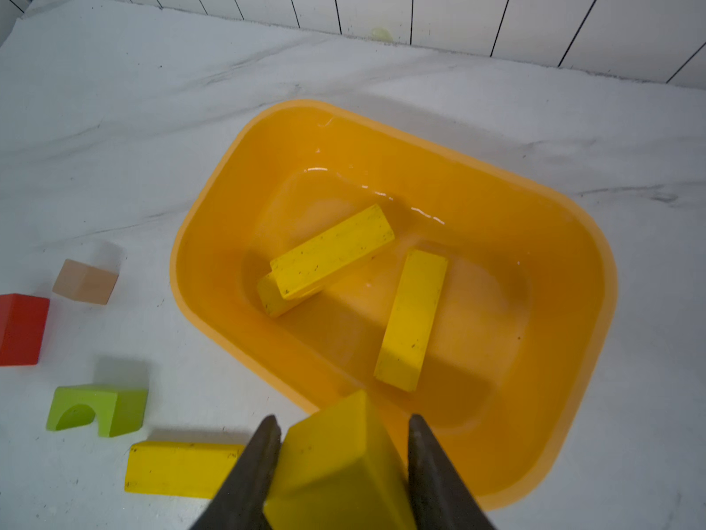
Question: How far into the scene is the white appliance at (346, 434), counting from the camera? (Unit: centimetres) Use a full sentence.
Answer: I don't see any white appliance in this image.

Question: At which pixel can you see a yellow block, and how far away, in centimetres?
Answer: (333, 472), 7.0 centimetres

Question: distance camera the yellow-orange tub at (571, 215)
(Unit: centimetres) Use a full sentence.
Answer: The z-distance from the camera to the yellow-orange tub at (571, 215) is 16.4 centimetres.

